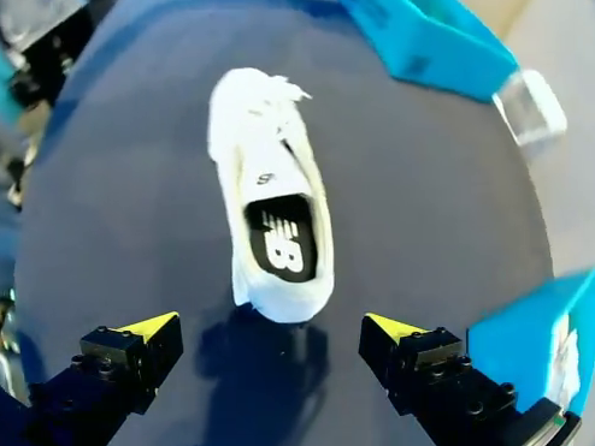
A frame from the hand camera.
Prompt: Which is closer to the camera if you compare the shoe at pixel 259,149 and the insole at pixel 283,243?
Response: The shoe is the nearer one.

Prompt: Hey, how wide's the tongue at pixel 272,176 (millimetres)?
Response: Around 44 millimetres, I'd say.

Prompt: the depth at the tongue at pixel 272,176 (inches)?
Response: 7.2 inches.

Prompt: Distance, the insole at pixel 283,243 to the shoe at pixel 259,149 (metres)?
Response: About 0.085 metres apart.

